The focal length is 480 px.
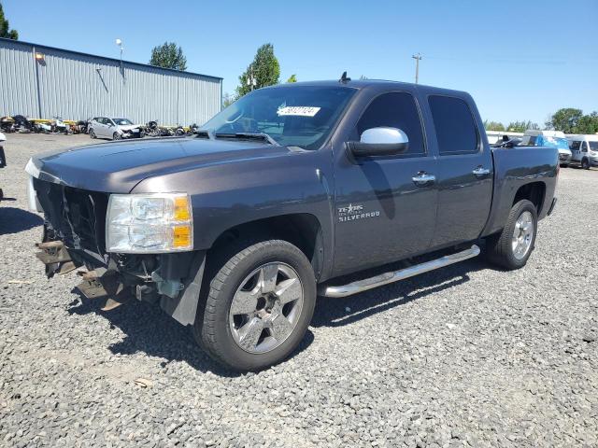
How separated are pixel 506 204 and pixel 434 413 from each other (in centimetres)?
311

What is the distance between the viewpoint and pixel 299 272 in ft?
10.5

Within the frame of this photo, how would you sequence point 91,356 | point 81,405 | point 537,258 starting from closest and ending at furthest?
point 81,405 < point 91,356 < point 537,258

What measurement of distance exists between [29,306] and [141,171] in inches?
81.4

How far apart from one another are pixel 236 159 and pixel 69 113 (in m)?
38.9

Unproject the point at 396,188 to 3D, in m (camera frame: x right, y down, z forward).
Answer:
(0.76, -0.28, 3.73)

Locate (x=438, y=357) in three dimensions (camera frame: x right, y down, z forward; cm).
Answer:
(101, 97, 348)

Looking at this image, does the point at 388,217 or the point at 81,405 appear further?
the point at 388,217

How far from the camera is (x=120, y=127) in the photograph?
98.5 feet

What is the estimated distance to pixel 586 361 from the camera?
3.54m

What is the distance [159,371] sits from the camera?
3.10 meters

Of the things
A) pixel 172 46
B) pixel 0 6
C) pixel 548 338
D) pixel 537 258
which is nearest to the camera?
pixel 548 338

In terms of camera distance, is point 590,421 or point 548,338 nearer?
point 590,421

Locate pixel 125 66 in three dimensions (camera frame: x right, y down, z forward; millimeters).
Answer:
(-14268, -12961, 39562)

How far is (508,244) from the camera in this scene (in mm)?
5426

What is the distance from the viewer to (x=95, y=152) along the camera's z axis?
327 centimetres

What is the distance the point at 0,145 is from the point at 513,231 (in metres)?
6.61

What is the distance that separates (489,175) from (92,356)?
3874mm

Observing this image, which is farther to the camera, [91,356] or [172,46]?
[172,46]

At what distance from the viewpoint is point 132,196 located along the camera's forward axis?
257 cm

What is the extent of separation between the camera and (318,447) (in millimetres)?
2459

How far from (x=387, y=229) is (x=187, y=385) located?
1.84 m

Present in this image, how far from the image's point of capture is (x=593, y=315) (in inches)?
175
